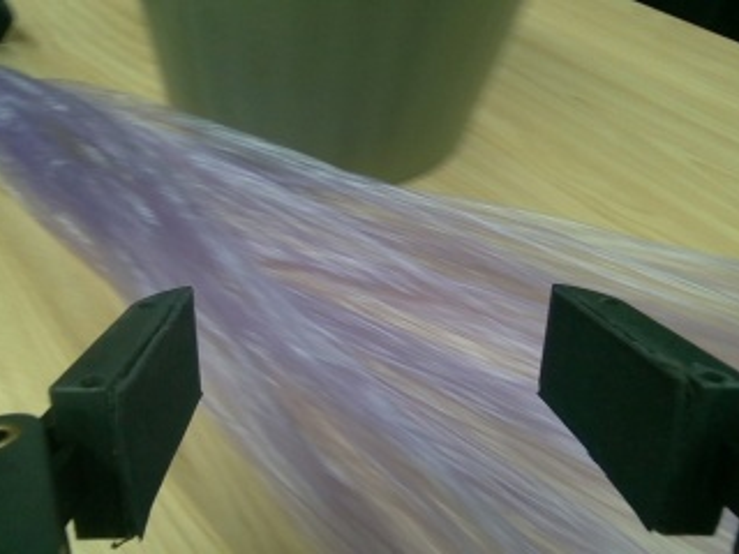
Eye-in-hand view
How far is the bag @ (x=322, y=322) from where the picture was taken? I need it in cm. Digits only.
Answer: 18.1
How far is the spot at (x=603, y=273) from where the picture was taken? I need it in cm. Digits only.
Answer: 22.4
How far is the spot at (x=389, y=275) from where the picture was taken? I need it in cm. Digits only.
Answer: 19.8
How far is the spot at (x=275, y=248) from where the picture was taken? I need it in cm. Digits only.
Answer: 19.9
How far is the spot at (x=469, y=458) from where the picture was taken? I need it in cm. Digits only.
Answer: 15.2
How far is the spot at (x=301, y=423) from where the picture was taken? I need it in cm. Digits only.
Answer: 15.5
